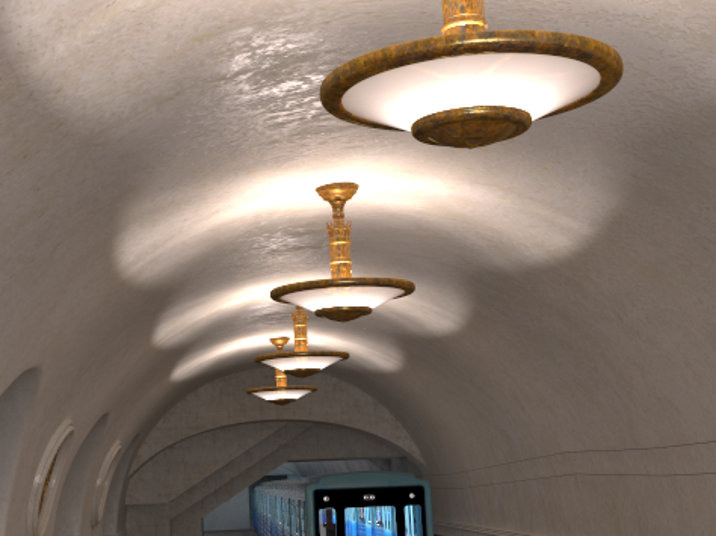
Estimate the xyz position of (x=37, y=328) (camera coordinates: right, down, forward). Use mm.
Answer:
(-2085, 391, 8553)

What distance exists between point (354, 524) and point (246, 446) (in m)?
2.62

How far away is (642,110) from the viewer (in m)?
6.93

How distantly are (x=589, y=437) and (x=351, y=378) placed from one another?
10.00 metres

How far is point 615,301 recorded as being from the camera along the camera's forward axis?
10.1 metres

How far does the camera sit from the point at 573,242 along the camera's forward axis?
955 centimetres

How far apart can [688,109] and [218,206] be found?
3563mm

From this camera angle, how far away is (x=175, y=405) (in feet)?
76.5

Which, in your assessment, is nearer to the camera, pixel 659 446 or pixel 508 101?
pixel 508 101

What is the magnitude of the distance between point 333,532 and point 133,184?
16.3 meters

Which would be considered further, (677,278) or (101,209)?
(677,278)

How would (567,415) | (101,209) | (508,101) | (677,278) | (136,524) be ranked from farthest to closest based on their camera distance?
(136,524) → (567,415) → (677,278) → (101,209) → (508,101)

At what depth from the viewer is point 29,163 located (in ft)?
19.0

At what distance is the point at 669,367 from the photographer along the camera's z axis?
10143mm

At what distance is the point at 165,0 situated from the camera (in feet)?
16.6

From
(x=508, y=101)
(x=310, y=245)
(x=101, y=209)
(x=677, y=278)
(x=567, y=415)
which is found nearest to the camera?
(x=508, y=101)

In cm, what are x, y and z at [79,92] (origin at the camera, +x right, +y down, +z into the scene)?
(-115, -72, 547)

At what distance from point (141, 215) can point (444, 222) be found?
9.72 ft

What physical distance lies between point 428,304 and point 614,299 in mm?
4002

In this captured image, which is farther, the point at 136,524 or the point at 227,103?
the point at 136,524

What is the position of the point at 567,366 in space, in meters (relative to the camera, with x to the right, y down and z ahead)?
(1.89, 0.90, 12.42)

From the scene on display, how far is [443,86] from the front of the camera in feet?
14.2

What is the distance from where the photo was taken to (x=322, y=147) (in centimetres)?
830
